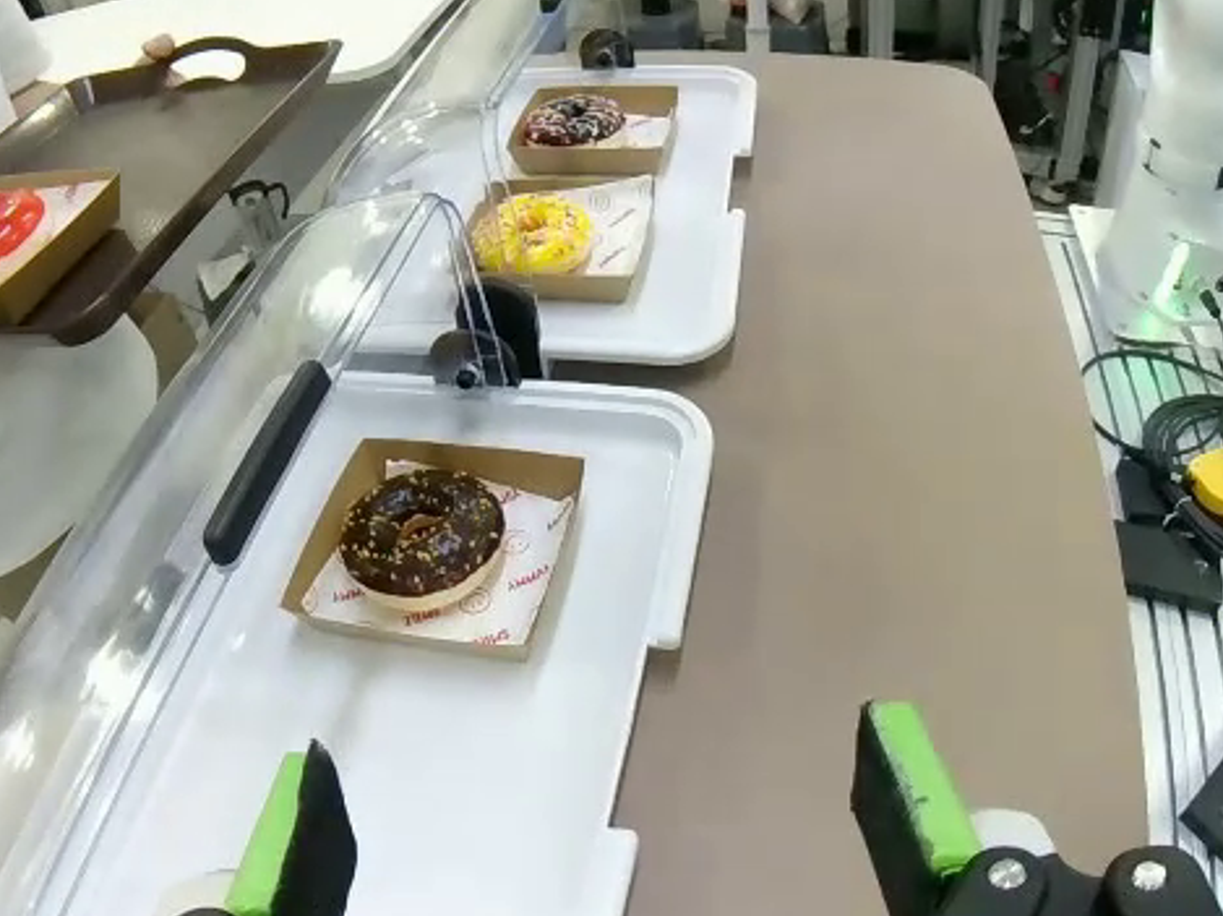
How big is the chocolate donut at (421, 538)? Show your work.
Actual size ≈ 9.1 cm
Opposite edges: (367, 592), (478, 481)
Size in the image = √((478 - 367)² + (592 - 481)²) = 157 px
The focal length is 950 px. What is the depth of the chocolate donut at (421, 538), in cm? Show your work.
Depth = focal length × actual size / size in the image = 950 × 9.1 / 157 = 55.1 cm
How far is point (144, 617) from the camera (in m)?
0.310
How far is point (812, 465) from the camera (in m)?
0.556
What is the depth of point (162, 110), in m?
0.661
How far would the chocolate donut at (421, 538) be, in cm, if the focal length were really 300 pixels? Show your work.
Depth = focal length × actual size / size in the image = 300 × 9.1 / 157 = 17.4 cm
